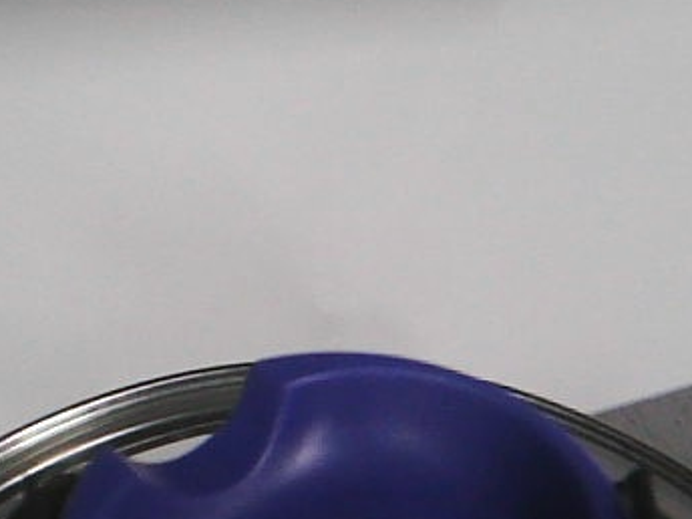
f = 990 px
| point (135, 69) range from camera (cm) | 36.8 |
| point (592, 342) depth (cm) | 54.1 |
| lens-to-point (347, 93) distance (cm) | 41.3 |
